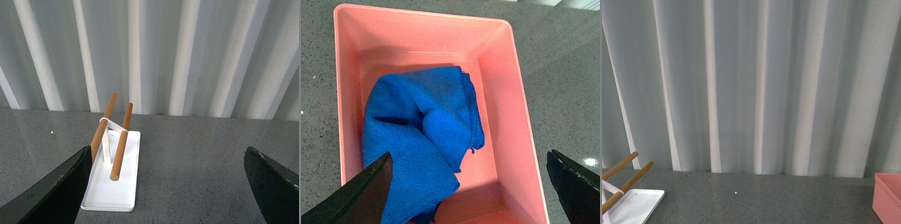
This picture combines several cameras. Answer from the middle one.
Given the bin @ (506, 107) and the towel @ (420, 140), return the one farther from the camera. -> the bin
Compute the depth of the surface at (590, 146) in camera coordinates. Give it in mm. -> approx. 451 millimetres
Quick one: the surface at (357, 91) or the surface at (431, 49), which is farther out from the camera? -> the surface at (431, 49)
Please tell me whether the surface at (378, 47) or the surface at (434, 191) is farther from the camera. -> the surface at (378, 47)
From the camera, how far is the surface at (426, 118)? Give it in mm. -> approx. 274 millimetres
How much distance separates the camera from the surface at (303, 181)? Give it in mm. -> approx. 259 millimetres
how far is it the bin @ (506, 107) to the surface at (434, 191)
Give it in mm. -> approx. 177 millimetres
